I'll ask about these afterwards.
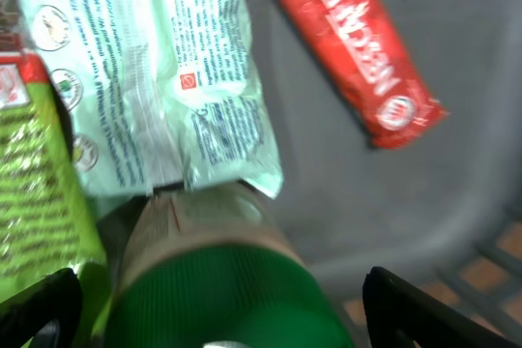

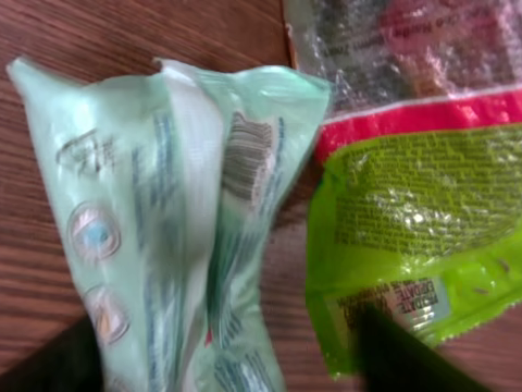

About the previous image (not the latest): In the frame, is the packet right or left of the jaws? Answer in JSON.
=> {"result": "left"}
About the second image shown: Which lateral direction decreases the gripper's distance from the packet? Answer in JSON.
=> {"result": "right"}
